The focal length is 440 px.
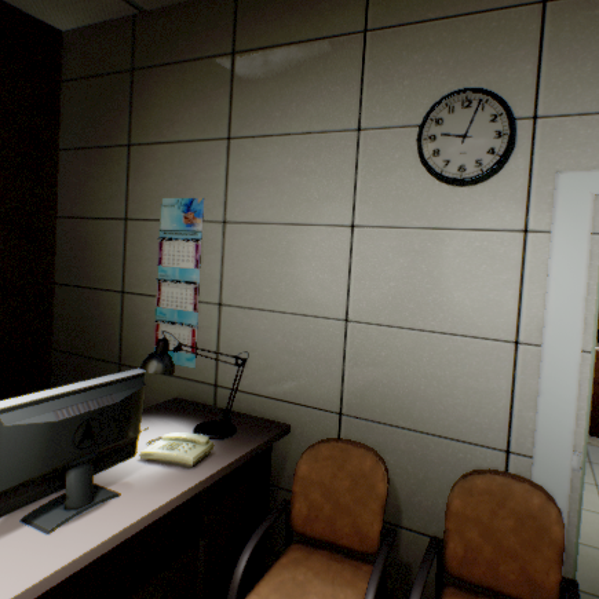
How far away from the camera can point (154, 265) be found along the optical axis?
290 cm

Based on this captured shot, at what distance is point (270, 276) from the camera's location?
2483mm

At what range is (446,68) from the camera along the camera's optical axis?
1.95 metres

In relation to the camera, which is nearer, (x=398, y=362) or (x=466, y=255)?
(x=466, y=255)

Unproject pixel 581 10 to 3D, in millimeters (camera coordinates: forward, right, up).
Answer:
(1679, 1166, 1194)

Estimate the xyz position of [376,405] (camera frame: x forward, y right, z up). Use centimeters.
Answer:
(222, 39, -53)

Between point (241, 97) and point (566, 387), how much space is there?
87.9 inches

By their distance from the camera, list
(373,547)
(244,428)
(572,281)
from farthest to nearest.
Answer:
(244,428) → (373,547) → (572,281)

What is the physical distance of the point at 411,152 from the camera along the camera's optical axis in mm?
2058

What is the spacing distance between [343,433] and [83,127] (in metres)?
2.72

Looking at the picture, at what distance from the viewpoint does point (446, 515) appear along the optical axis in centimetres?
183

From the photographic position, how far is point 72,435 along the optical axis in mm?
1496

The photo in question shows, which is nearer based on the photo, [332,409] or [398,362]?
[398,362]

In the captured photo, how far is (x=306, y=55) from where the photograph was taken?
7.55 ft

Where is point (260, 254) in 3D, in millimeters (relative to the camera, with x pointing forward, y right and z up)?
(2507, -210, 261)

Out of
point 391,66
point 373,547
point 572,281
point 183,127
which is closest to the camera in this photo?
point 572,281

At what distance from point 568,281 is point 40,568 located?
204 centimetres

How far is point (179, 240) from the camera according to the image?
278 centimetres

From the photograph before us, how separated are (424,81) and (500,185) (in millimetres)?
619

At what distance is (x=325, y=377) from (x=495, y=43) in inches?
70.3

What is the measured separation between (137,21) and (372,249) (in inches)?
87.6

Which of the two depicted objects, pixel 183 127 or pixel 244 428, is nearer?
pixel 244 428

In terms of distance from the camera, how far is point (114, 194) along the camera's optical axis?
120 inches
